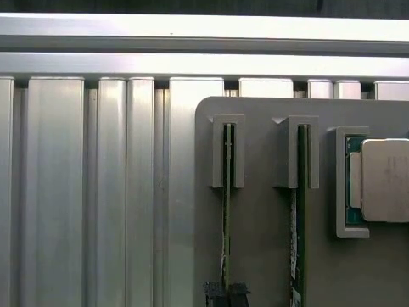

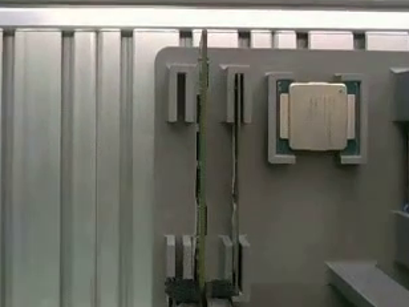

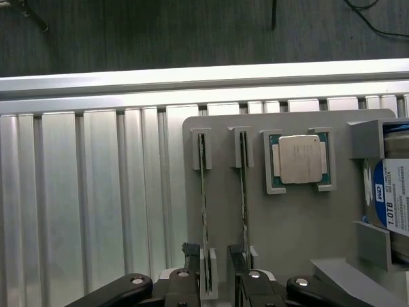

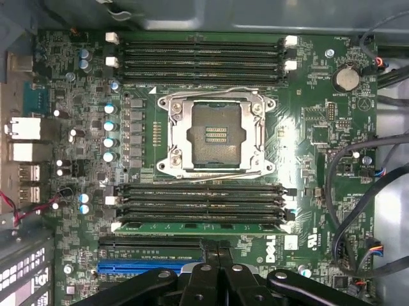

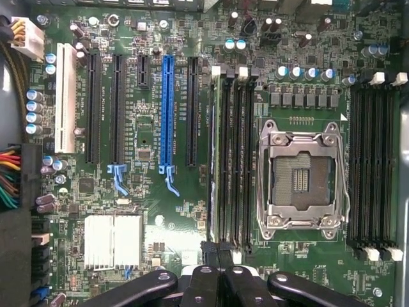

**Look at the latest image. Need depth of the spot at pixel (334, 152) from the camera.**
Maybe 8.5 in.

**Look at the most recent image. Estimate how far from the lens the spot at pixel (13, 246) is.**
Depth: 6.6 in.

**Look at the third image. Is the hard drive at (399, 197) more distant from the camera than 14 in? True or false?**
false

